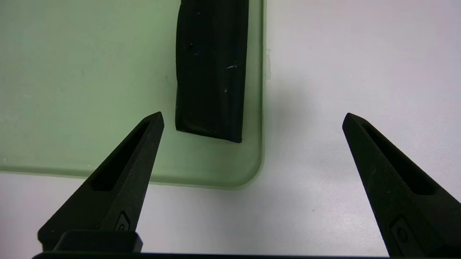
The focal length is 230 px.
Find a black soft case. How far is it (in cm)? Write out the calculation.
Location: (210, 68)
Edges: (176, 68), (245, 71)
Apparent span = √((245 − 176)² + (71 − 68)²) = 69 px
True span ≈ 6.6 cm
Distance from the camera = focal length × true span / apparent span = 230 × 6.6 / 69 = 22.0 cm
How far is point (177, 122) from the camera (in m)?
0.24
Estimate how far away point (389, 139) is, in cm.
21.1
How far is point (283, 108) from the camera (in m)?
0.23
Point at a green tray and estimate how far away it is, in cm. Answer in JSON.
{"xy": [72, 90], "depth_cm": 28.4}
